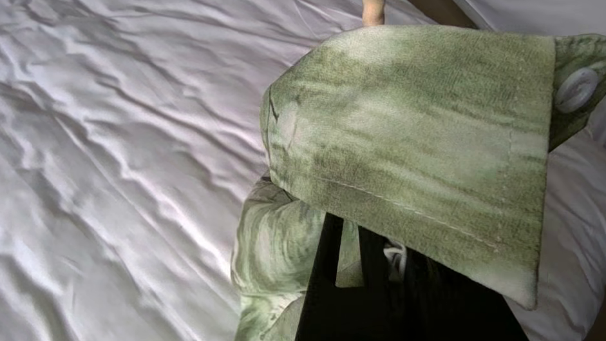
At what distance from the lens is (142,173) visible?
45.8cm

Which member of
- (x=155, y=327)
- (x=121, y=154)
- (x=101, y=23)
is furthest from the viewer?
(x=101, y=23)

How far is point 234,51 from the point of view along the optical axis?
1.893 ft

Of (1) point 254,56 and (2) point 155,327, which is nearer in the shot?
(2) point 155,327

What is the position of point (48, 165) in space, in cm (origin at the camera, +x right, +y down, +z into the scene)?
(-26.0, -0.4, 45.1)

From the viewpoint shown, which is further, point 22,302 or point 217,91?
point 217,91

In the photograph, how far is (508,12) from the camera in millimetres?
1063

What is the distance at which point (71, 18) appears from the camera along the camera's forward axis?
22.53 inches

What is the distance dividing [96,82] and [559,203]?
0.596 metres

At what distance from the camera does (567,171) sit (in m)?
0.544

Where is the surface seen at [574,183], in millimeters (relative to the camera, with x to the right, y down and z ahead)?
(371, 18, 535)

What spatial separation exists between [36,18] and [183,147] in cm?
27.6

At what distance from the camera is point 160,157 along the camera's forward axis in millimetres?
471

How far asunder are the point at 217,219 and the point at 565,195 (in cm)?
44.4

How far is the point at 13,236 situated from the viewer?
0.406m

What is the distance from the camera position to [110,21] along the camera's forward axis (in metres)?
0.579

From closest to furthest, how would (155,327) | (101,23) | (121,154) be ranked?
1. (155,327)
2. (121,154)
3. (101,23)

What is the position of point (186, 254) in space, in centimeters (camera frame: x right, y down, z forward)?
(-11.2, 8.2, 41.1)

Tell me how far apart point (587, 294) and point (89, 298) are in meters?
0.530

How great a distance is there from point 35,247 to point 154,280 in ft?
0.369

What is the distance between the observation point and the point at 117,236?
0.418 m

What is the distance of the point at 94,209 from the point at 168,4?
327 mm
